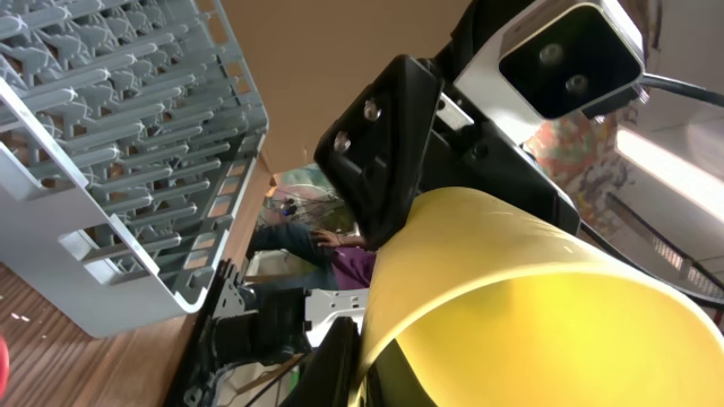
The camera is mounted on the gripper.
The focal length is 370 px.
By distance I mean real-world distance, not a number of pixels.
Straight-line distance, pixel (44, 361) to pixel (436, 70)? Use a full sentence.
The real-world distance between pixel (44, 361) and pixel (436, 70) is approximately 38.3 centimetres.
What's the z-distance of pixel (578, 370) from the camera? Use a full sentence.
From the look of it, pixel (578, 370) is 10.7 centimetres from the camera.
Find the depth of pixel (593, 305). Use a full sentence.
In this image, the depth of pixel (593, 305) is roughly 10.5 centimetres.
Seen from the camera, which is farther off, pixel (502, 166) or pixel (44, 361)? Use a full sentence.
Measured from the camera, the farther of pixel (502, 166) and pixel (44, 361) is pixel (44, 361).
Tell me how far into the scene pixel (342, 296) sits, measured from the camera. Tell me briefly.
From the lens, pixel (342, 296) is about 48.9 centimetres away.
